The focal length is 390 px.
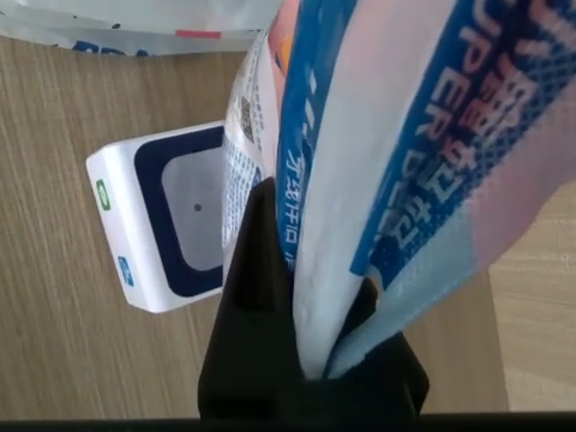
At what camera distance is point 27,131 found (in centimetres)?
19.3

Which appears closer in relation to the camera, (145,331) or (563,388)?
(145,331)

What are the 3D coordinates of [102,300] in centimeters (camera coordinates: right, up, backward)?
(-10.8, -5.0, -21.9)

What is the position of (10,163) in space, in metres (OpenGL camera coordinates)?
(-0.144, 0.027, -0.189)

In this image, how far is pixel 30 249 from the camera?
0.196 m

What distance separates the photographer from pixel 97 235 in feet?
0.709

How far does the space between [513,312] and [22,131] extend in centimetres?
42.8

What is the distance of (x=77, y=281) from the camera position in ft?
0.690

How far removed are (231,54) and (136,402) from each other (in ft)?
0.778

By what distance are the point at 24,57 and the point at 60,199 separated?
3.06 inches

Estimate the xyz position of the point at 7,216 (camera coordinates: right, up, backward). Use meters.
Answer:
(-0.146, 0.000, -0.189)

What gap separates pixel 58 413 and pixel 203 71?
0.226m

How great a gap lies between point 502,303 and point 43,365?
39.3cm

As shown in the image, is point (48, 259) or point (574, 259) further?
point (574, 259)

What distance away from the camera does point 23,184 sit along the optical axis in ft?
0.632

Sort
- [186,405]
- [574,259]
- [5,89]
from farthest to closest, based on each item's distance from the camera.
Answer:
[574,259]
[186,405]
[5,89]

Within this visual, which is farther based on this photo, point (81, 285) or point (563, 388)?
point (563, 388)

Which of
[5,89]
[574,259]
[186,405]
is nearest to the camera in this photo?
[5,89]

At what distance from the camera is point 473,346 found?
1.382 feet

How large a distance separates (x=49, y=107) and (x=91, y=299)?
11.0 cm

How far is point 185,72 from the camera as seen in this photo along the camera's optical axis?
251 millimetres

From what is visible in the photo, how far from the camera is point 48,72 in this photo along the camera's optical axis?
0.658ft

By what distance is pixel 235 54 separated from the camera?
27.2 centimetres
